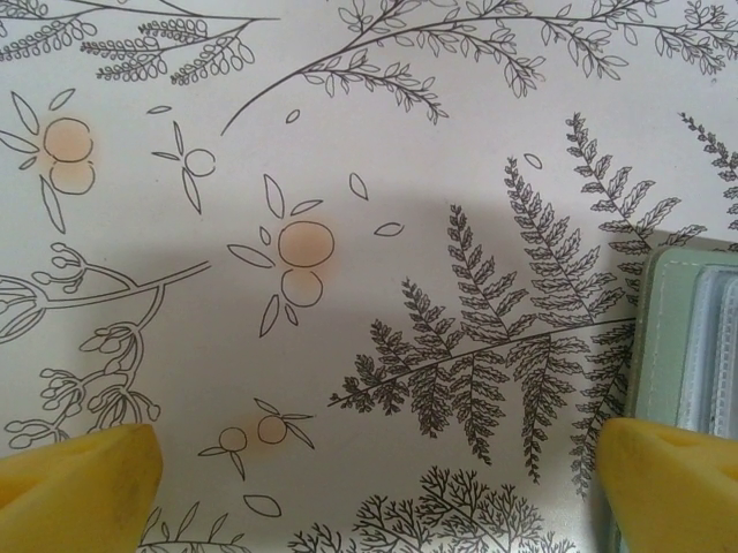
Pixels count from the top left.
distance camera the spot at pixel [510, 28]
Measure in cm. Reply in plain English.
The spot at pixel [510, 28] lies at roughly 10.8 centimetres from the camera.
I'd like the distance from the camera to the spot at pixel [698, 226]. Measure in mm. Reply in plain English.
The camera is separated from the spot at pixel [698, 226] by 112 millimetres.
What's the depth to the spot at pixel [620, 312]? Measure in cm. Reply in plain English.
In camera coordinates, the spot at pixel [620, 312] has a depth of 11.0 centimetres.
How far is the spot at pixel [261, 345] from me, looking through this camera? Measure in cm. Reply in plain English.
Seen from the camera, the spot at pixel [261, 345] lies at a depth of 10.3 centimetres.
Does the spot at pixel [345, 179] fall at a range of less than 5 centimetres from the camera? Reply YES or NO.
NO
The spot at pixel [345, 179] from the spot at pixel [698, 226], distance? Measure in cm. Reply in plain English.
Measured in 3D, the distance from the spot at pixel [345, 179] to the spot at pixel [698, 226] is 8.9 centimetres.
